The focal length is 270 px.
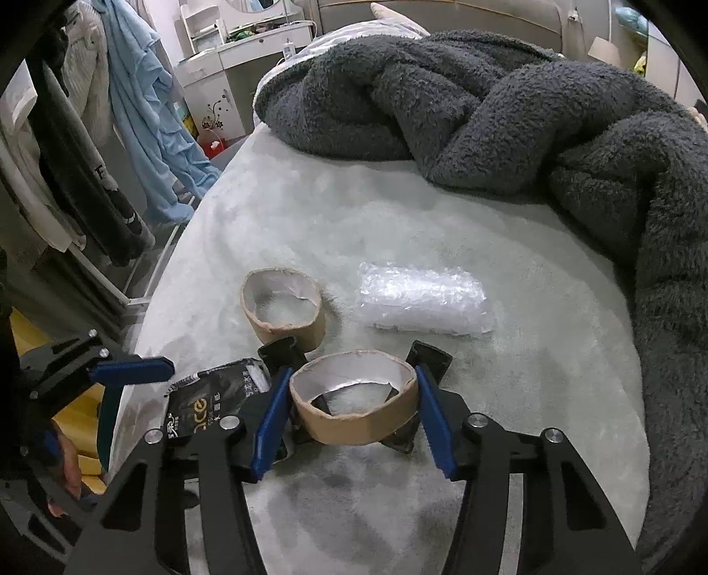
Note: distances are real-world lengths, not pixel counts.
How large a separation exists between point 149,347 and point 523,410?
255 millimetres

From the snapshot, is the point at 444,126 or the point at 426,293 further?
the point at 444,126

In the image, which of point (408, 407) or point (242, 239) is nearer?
point (408, 407)

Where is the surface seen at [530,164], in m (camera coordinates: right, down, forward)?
(0.138, -0.104, 0.159)

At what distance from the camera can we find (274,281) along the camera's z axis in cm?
16.2

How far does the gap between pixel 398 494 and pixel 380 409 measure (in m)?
0.052

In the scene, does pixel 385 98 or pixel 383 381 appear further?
pixel 385 98

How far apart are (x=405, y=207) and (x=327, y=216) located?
0.205 feet

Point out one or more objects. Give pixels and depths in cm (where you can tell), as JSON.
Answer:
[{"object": "rack", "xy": [139, 301], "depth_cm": 70.2}, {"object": "bubble-wrap wad", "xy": [423, 305], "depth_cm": 12.2}, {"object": "cardboard tape core", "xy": [354, 412]}, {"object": "rumpled dark grey fleece blanket", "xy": [509, 124], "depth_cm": 14.2}]

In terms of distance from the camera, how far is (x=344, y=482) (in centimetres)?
10.5

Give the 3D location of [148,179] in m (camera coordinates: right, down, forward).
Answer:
(-0.776, -0.447, 0.735)

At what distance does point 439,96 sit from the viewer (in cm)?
17.4

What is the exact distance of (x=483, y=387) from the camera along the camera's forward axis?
0.401 ft

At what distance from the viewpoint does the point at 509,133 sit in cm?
14.7

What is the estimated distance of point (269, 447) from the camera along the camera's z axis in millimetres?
73

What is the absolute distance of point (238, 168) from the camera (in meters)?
0.301

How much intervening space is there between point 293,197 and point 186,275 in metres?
0.118

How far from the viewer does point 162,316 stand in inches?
7.23
